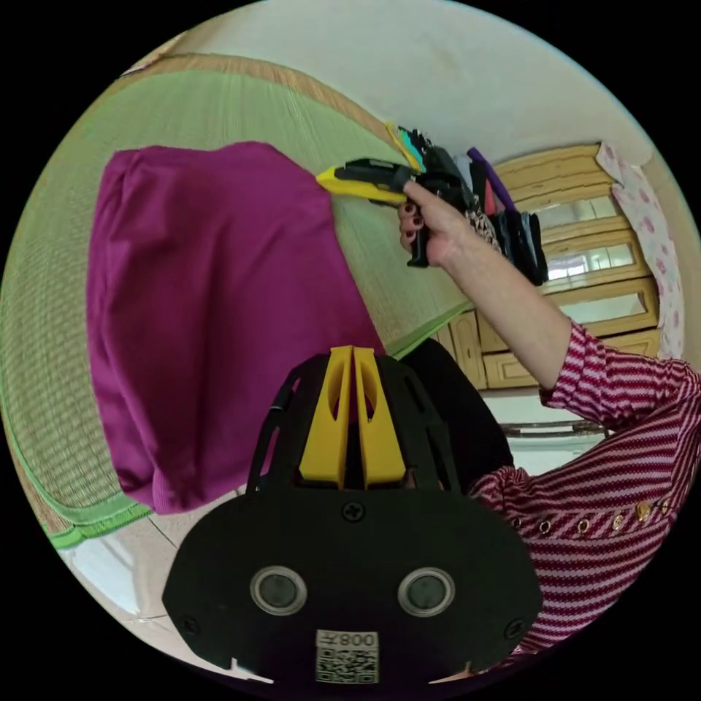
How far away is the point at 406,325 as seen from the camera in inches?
14.62

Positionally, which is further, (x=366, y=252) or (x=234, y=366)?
(x=366, y=252)

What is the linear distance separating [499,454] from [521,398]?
1.69 m

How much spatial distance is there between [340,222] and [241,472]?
354 millimetres

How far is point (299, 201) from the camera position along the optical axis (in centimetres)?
21.2

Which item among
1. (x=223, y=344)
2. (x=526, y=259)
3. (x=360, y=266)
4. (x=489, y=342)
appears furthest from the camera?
(x=489, y=342)

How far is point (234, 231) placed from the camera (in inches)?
6.11

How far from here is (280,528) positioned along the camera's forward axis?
4.1 cm

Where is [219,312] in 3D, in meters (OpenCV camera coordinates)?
(-0.110, -0.036, 0.145)

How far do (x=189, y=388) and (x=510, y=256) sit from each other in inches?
57.96

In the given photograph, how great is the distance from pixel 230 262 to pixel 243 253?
0.052 ft

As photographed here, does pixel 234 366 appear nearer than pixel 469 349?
Yes

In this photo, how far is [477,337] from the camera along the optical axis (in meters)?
1.64

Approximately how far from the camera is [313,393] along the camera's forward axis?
9.1cm

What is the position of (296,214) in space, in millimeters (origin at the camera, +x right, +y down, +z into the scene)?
(-69, -171, 206)

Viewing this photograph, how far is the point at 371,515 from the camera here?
0.05 meters

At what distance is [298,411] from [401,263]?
41.2 cm

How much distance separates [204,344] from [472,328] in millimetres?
1940

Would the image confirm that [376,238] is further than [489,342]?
No

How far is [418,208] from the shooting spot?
0.20 metres

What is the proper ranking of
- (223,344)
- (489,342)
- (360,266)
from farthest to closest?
(489,342) > (360,266) > (223,344)

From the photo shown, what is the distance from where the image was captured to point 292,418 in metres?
0.08

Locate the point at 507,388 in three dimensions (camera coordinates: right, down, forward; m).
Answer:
(1.459, 0.301, 1.605)
